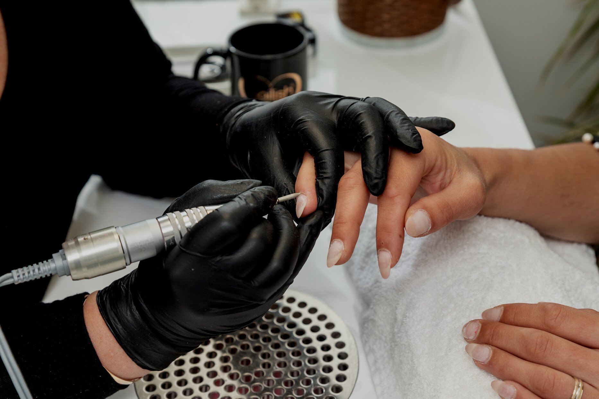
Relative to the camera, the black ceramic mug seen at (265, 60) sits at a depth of 65.8 centimeters.
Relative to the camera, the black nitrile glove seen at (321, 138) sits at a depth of 52.2 centimeters.
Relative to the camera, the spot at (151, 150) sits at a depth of 67.2 centimeters.
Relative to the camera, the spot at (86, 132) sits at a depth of 63.7 centimeters.
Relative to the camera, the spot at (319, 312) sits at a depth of 56.4 centimeters.
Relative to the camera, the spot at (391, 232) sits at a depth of 50.5 centimeters.
